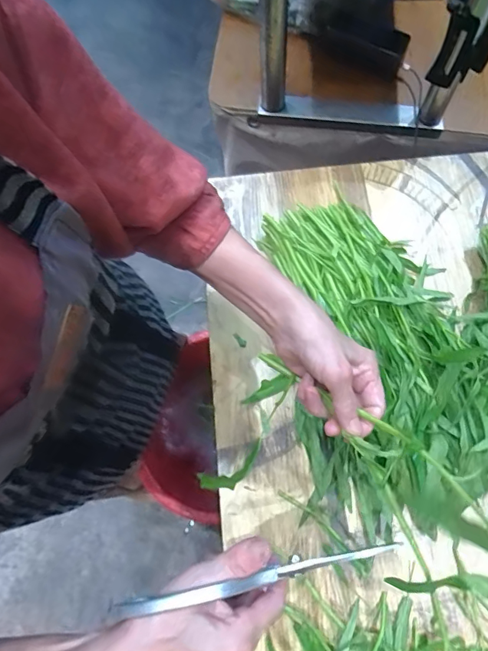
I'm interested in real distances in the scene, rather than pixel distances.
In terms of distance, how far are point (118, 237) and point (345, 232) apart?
0.32m

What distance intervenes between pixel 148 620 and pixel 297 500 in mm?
253

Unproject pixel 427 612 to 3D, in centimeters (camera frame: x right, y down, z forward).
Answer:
(20.2, 31.0, 48.5)

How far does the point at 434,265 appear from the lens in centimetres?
57.8

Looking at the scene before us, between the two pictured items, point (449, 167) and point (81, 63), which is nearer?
point (81, 63)

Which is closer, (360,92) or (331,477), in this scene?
(331,477)

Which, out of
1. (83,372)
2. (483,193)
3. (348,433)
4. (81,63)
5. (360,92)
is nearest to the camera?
(81,63)

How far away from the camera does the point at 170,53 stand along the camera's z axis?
161.4cm

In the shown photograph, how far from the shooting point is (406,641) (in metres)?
0.47

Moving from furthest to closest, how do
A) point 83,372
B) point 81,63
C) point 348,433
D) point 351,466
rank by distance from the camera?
point 351,466 → point 83,372 → point 348,433 → point 81,63

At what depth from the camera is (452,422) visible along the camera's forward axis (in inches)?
18.79

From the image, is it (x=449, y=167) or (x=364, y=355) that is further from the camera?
(x=449, y=167)

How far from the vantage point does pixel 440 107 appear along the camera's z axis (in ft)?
2.16

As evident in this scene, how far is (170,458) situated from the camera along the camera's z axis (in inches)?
38.79

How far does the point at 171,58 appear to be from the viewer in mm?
1617

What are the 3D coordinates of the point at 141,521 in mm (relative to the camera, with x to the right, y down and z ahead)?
(-246, 484, 1191)

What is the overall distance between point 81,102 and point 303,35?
56.8 cm

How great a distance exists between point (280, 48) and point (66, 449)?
1.791ft

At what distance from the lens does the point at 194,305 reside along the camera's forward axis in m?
1.33

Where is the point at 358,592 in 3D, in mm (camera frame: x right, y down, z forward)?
(129, 290, 496)

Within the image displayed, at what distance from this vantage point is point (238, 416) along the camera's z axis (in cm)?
55.7

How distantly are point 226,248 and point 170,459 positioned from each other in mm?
708

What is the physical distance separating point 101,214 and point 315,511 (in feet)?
1.33
